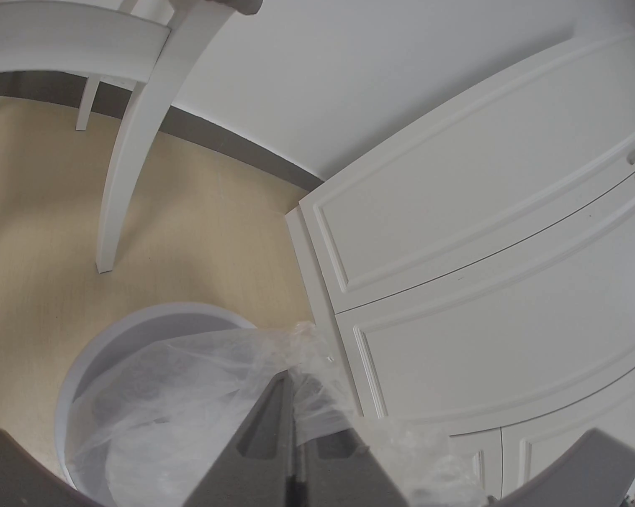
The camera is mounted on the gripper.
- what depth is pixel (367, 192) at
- 58.7 centimeters
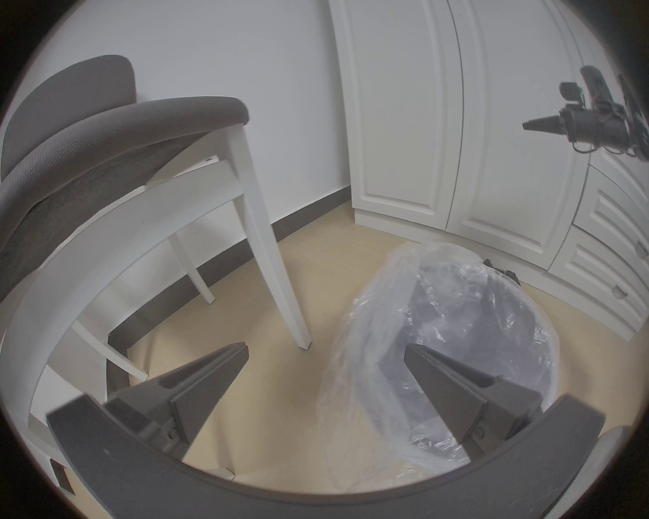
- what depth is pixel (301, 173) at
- 79.3 centimeters
